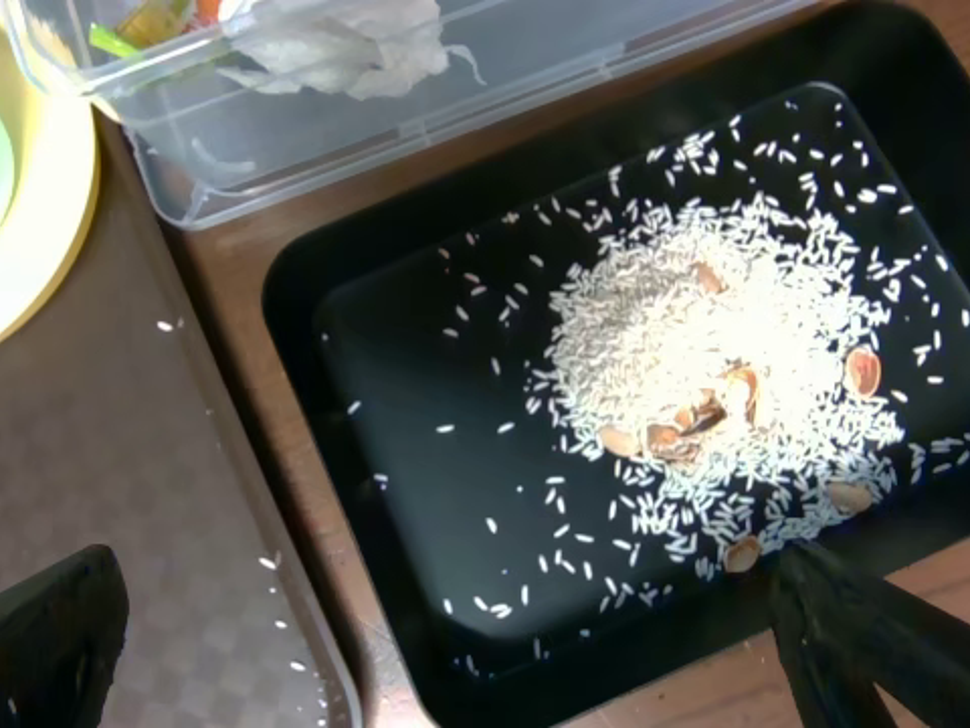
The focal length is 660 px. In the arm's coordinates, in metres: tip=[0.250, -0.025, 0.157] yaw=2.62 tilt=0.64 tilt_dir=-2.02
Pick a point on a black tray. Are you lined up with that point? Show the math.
Black tray: pixel (362, 290)
Going straight down, the gripper lands at: (459, 539)
Gap right in the picture ≈ -0.040 m
Gap up in the picture ≈ 0.100 m
Picture right, in the arm's axes = (cos(yaw), sin(yaw)) = (cos(2.62), sin(2.62)) = (-0.867, 0.498)
Picture up, in the arm's axes = (-sin(yaw), cos(yaw)) = (-0.498, -0.867)
Move = gap right × picture right + gap up × picture up = -0.040 × (-0.867, 0.498) + 0.100 × (-0.498, -0.867) = (-0.015, -0.107) m
Goal = tip + move = (0.250, -0.025) + (-0.015, -0.107) = (0.235, -0.132) m
Length of the move = √((-0.015)² + (-0.107)²) = 0.108 m
Lined up (within 0.02 m)? 0.108 ≥ 0.02, so no
